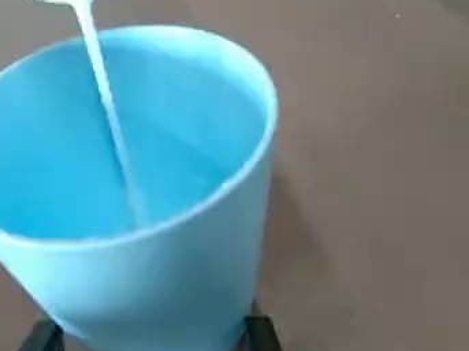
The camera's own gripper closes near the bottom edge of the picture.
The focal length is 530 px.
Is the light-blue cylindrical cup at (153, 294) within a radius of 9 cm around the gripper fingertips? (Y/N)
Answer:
Y
